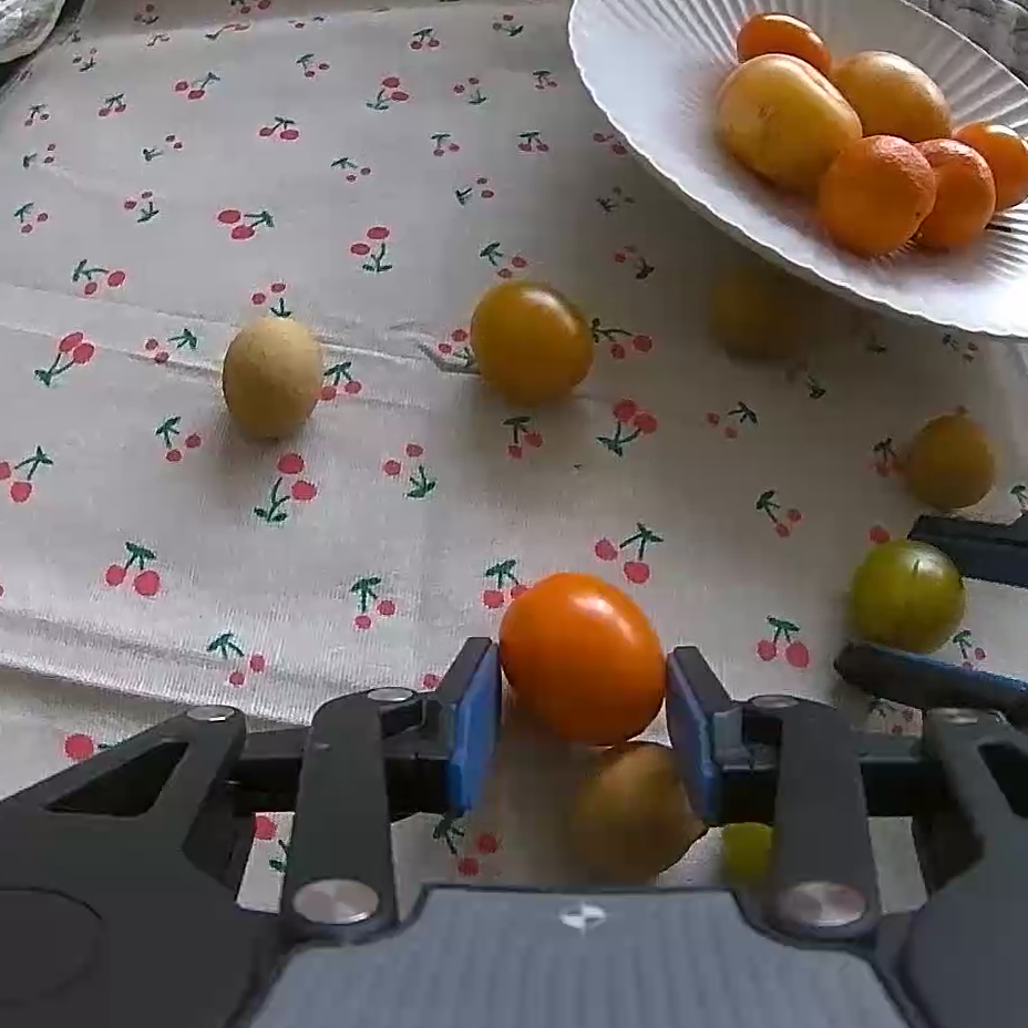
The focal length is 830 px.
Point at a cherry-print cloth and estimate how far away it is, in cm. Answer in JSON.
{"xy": [18, 542], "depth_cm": 16.0}
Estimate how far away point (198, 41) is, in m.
0.257
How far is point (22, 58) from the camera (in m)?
0.239
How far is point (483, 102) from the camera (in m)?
0.268
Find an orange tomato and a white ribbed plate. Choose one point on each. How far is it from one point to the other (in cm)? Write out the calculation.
Orange tomato: at (584, 661), depth ≈ 14.5 cm
White ribbed plate: at (651, 27), depth ≈ 26.0 cm
Difference in the image plane ≈ 19.2 cm
Depth difference = 26.0 − 14.5 = 11.5 cm
Distance = √(difference in the image plane² + depth difference²) = √(19.2² + 11.5²) = 22.4 cm
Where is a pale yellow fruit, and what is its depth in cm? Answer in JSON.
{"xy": [787, 121], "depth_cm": 23.1}
